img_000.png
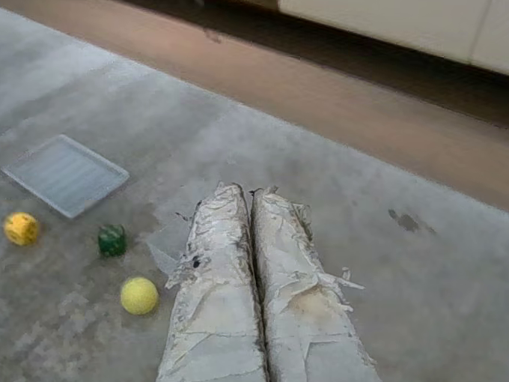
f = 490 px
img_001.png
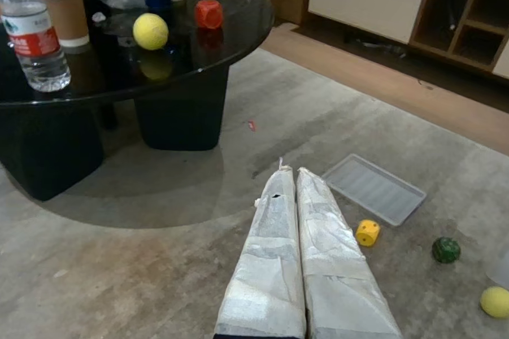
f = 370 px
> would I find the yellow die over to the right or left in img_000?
left
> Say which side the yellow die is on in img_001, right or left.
right
